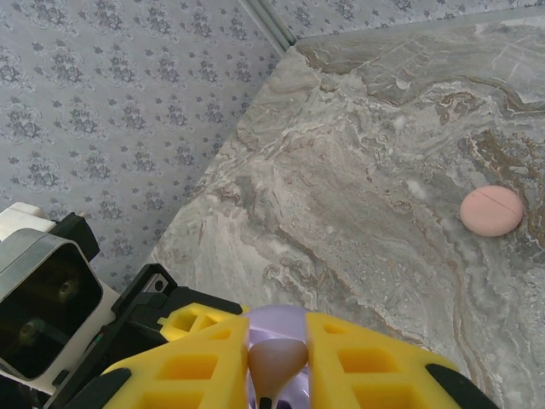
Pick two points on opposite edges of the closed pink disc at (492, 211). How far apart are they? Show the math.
Real size ≈ 4.9 cm
Edges: (492, 185), (492, 236)
Size in the image = 236 - 185 = 51 px
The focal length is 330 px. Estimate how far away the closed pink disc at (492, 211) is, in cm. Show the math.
Distance from the camera = focal length × real size / size in the image = 330 × 4.9 / 51 = 31.7 cm
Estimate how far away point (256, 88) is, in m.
0.783
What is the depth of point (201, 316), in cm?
15.7
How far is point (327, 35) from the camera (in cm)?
67.0
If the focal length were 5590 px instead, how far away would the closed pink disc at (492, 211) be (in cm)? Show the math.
Distance from the camera = focal length × real size / size in the image = 5590 × 4.9 / 51 = 537.1 cm
